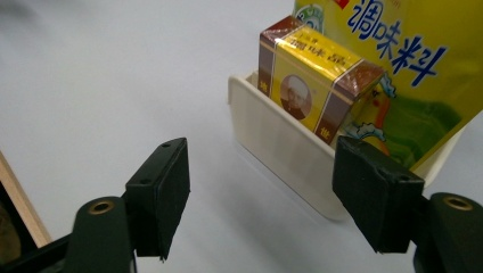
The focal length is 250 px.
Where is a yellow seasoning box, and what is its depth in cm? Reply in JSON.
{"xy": [316, 77], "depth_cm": 11.7}
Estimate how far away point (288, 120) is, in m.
0.139
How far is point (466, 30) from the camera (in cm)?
8.8
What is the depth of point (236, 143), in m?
0.242
